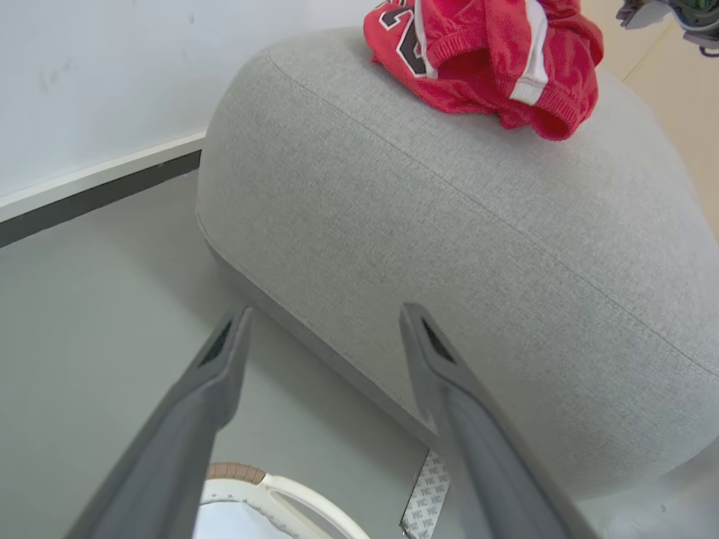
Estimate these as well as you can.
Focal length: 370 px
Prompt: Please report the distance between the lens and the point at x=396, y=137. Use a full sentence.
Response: From where the picture was taken, the point at x=396, y=137 is about 12 in away.

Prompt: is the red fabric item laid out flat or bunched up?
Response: bunched up

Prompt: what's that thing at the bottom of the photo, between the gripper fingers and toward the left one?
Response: a white basket or tub with a handle

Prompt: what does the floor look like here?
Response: it's a plain, smooth grey floor.

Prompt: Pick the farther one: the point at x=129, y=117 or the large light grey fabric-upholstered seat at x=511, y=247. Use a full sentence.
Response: Between the point at x=129, y=117 and the large light grey fabric-upholstered seat at x=511, y=247, the more distant from the lens is the point at x=129, y=117.

